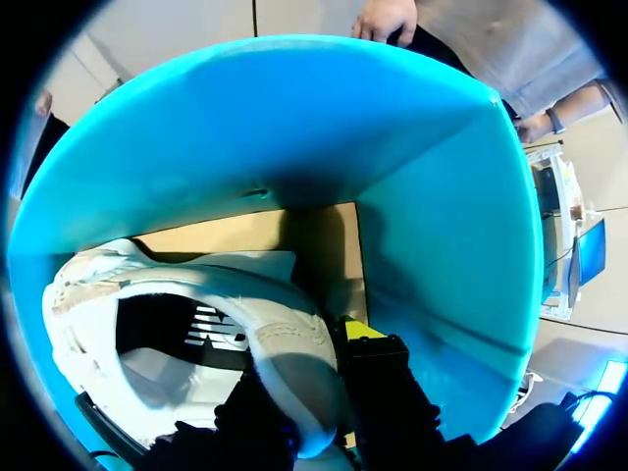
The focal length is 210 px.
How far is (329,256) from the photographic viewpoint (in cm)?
16.1

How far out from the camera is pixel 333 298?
0.161m

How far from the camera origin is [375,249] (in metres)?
0.139

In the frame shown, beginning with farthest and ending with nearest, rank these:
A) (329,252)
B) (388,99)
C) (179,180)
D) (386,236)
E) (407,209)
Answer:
1. (329,252)
2. (386,236)
3. (407,209)
4. (179,180)
5. (388,99)

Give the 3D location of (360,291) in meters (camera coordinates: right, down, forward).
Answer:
(0.027, 0.042, 0.165)

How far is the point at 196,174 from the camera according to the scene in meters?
0.063

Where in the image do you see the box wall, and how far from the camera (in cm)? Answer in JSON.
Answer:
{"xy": [293, 127], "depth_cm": 4.9}

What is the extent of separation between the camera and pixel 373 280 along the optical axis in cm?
15.0

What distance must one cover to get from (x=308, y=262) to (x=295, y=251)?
0.013 metres

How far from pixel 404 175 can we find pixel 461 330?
73 millimetres

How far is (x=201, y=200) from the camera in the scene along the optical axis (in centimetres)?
9.3

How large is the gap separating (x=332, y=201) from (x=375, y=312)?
0.091 meters

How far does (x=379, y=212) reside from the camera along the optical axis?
125 millimetres

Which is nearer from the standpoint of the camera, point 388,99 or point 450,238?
point 388,99

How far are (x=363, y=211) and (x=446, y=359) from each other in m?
0.113

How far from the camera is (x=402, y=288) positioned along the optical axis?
0.354 feet

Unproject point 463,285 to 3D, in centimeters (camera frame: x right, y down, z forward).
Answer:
(4.9, 1.6, 6.2)

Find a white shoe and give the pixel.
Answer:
(195, 324)

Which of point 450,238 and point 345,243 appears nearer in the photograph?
point 450,238
